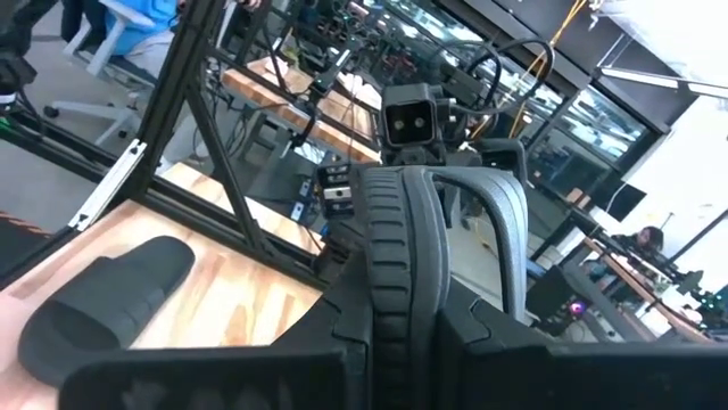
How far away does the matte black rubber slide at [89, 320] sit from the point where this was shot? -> It's roughly 37.3 centimeters from the lens.
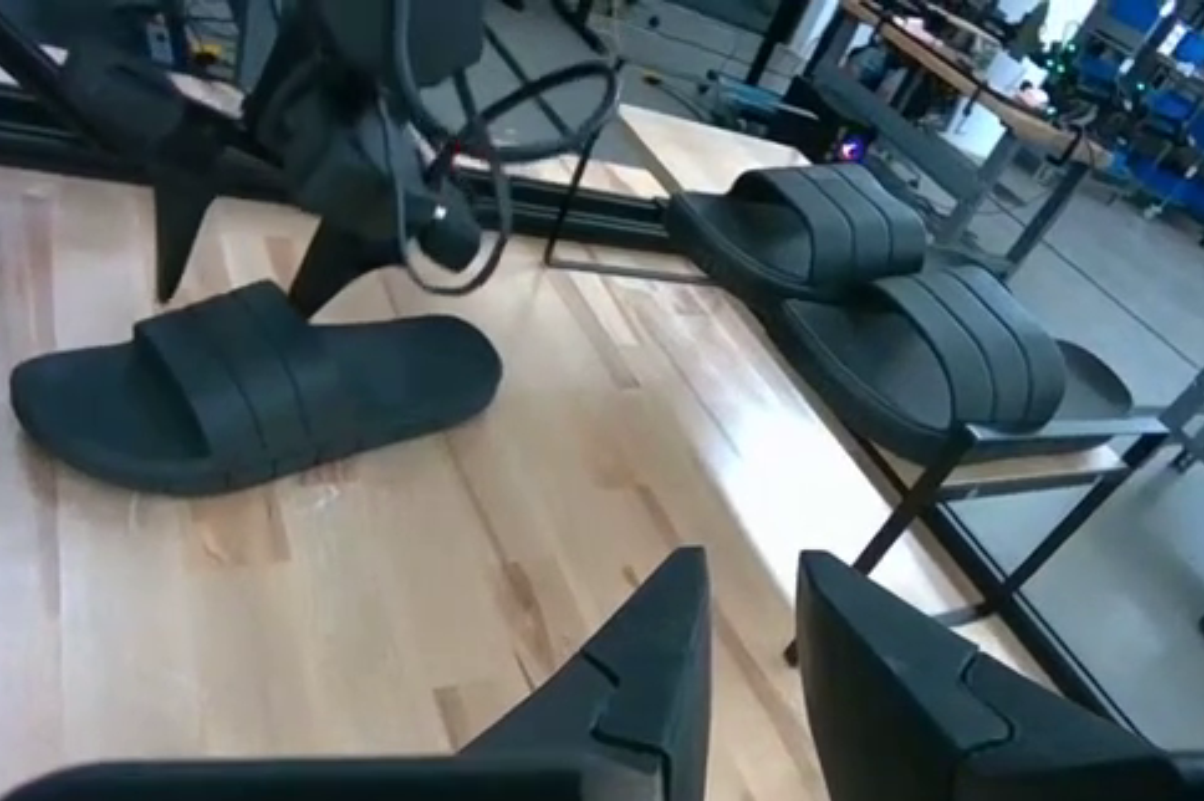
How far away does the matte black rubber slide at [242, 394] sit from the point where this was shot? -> It's roughly 37.9 centimeters from the lens.
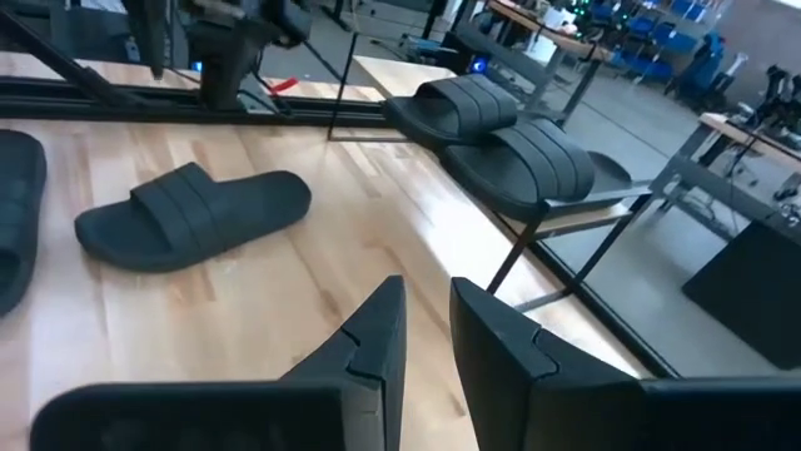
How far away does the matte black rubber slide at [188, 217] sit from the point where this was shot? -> It's roughly 39.0 centimeters from the lens.
